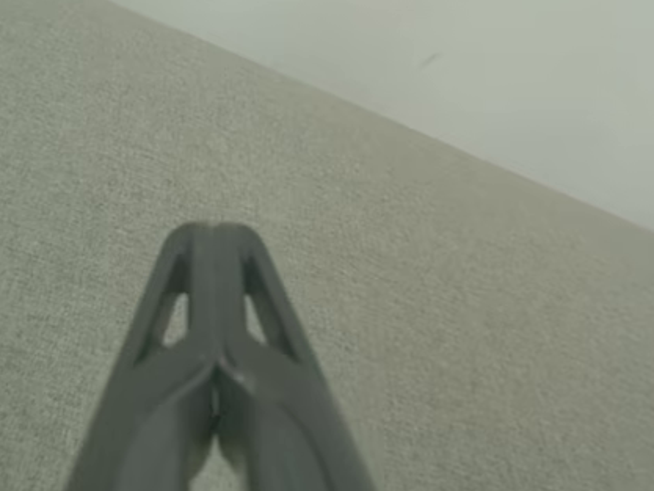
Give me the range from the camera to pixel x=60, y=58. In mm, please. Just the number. 349
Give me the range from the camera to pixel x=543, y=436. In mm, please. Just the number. 316
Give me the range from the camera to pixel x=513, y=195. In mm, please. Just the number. 505
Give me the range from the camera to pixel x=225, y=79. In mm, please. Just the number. 423
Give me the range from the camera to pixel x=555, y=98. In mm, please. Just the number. 739
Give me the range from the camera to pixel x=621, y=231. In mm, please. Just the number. 562
